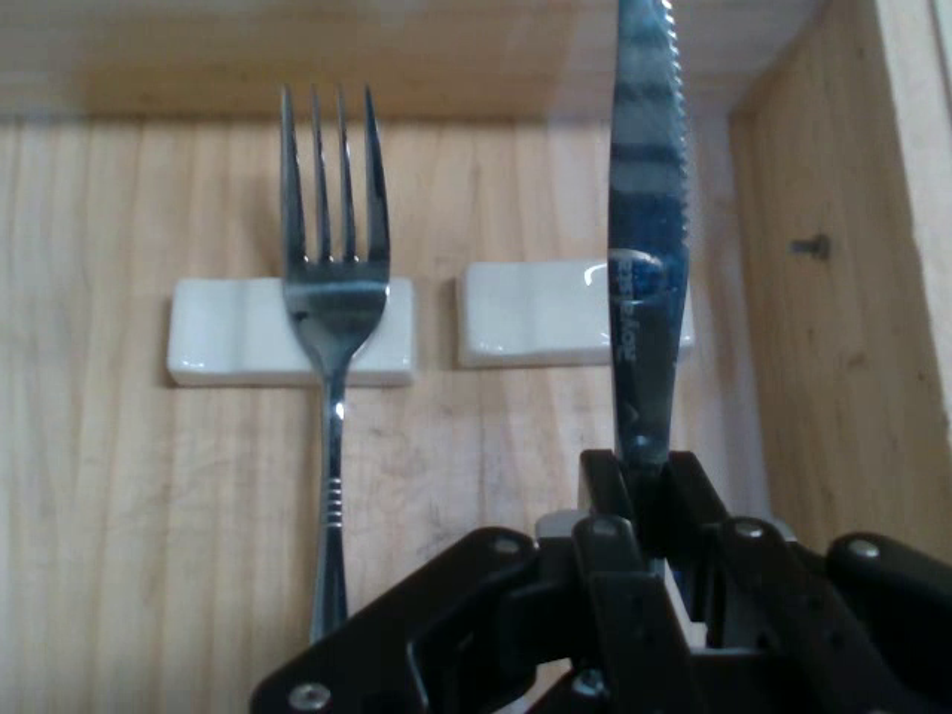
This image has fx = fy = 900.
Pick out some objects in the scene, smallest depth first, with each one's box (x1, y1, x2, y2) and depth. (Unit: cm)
metal screw: [848, 538, 881, 559]; 13.5 cm
metal screw: [494, 536, 521, 555]; 13.7 cm
metal screw: [735, 521, 763, 538]; 13.8 cm
metal screw: [592, 518, 617, 537]; 13.8 cm
metal screw: [788, 234, 832, 260]; 26.4 cm
silver metal fork: [281, 88, 390, 641]; 27.2 cm
white ceramic cutlery rest: [167, 278, 415, 387]; 27.3 cm
white ceramic cutlery rest: [458, 259, 695, 367]; 28.2 cm

